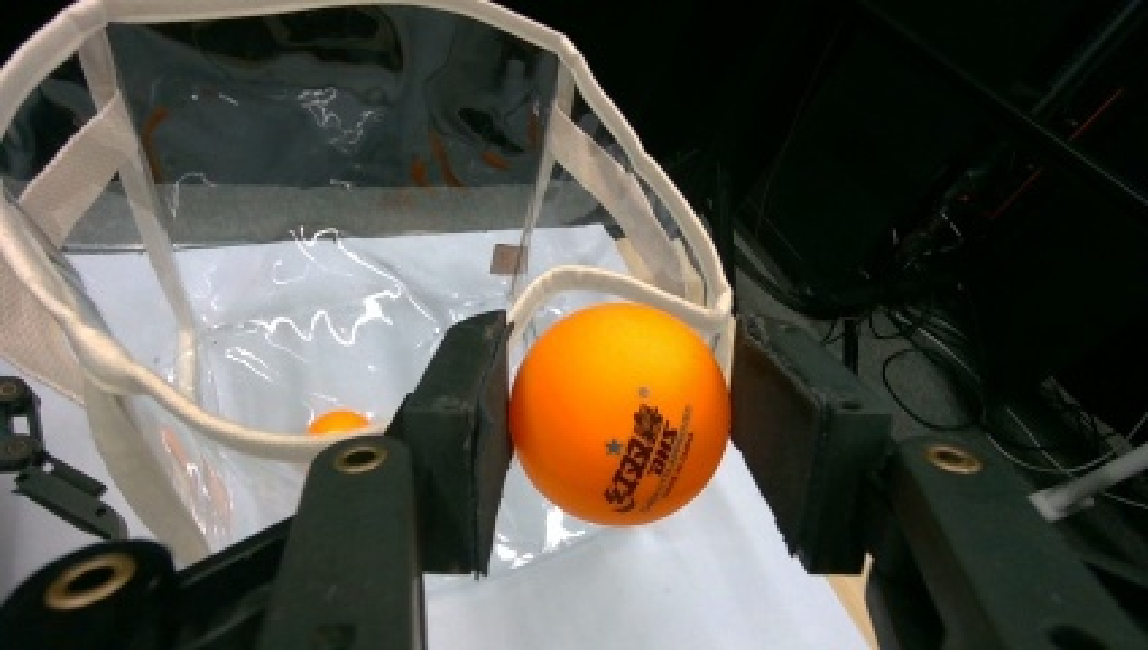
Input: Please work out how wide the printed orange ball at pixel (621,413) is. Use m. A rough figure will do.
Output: 0.03
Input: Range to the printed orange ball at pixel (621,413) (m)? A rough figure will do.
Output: 0.08
